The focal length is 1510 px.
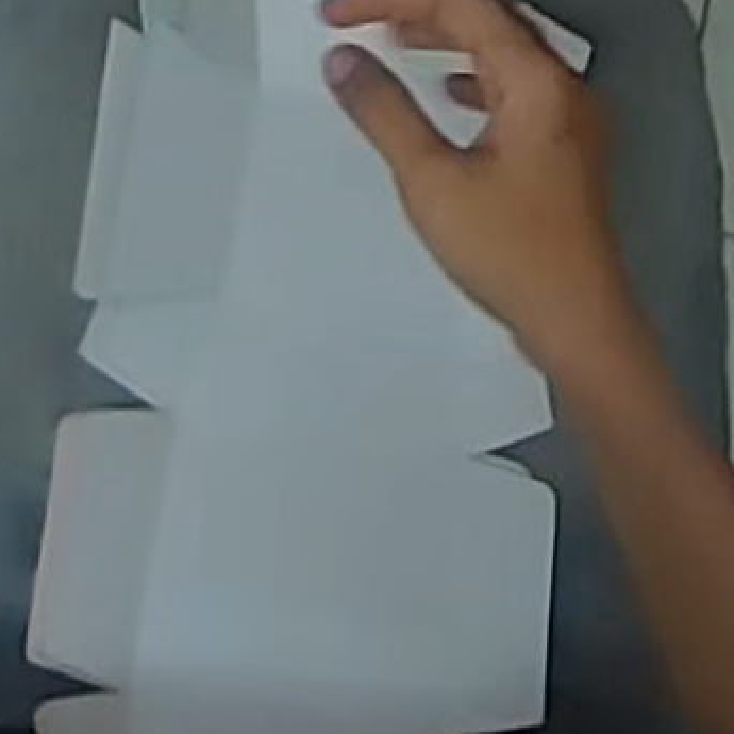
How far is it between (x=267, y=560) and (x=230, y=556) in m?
0.013

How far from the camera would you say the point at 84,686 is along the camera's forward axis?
510 millimetres

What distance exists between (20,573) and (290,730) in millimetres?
112

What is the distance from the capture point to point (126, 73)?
1.908 feet

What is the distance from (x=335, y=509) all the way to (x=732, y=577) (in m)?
0.162

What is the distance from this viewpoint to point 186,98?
58.7cm

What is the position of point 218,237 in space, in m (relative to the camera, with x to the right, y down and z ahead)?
(-0.057, -0.050, 0.585)

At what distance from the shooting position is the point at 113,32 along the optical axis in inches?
22.85

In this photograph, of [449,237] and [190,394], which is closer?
[449,237]

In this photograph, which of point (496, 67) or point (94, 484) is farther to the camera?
point (94, 484)

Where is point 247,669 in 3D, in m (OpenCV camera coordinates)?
(-0.042, 0.106, 0.527)

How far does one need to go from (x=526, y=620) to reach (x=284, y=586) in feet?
0.288

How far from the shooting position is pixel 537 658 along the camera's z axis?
1.736 ft

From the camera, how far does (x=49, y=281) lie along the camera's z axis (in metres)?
0.565

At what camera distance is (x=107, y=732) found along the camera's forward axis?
50.3cm

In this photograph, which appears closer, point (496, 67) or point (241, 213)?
point (496, 67)

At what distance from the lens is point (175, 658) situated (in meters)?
0.523

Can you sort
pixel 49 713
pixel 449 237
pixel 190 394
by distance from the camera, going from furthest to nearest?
pixel 190 394, pixel 49 713, pixel 449 237

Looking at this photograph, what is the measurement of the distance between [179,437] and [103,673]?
0.094 m

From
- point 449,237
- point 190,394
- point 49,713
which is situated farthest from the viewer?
point 190,394

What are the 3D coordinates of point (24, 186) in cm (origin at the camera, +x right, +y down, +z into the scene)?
(-13.1, -6.9, 58.0)

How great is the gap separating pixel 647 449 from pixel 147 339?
0.204m

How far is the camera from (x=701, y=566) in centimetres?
45.1
